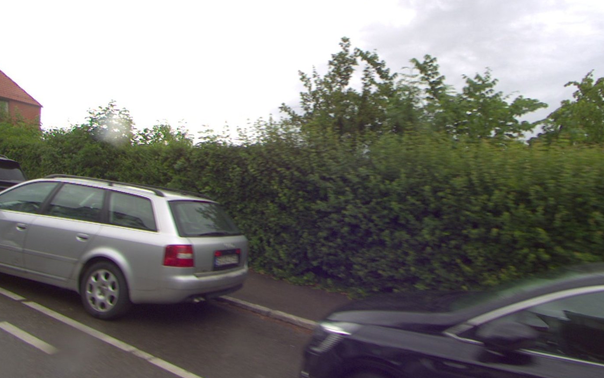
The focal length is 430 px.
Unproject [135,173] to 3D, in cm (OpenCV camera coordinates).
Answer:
(-400, -36, 1063)

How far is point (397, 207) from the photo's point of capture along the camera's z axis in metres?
6.43

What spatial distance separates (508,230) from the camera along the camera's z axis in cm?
567

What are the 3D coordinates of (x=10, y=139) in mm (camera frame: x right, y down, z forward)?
(-9412, -1543, 14491)

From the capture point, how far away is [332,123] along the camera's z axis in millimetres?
8903

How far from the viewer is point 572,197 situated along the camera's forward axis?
5.44 metres

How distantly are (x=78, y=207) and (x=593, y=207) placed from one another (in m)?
7.38

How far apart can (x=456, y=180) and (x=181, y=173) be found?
6177 mm

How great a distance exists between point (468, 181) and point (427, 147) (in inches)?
32.0

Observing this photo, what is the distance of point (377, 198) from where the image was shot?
6803mm

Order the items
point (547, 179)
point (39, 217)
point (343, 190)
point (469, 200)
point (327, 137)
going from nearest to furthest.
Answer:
point (39, 217) < point (547, 179) < point (469, 200) < point (343, 190) < point (327, 137)

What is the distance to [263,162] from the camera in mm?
8284

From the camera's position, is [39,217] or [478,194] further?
[478,194]

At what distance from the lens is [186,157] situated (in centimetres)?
985

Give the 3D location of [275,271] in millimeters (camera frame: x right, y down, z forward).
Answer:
(-471, 1435, 7729)

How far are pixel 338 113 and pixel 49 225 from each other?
206 inches

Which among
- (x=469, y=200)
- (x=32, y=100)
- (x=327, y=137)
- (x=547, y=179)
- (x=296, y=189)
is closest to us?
(x=547, y=179)

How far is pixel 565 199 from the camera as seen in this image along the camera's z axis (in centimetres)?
534

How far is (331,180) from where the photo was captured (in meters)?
7.32

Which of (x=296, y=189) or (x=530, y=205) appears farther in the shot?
(x=296, y=189)

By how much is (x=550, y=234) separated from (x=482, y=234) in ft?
2.78

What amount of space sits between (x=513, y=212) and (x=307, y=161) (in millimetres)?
3510

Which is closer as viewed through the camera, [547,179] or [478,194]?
[547,179]
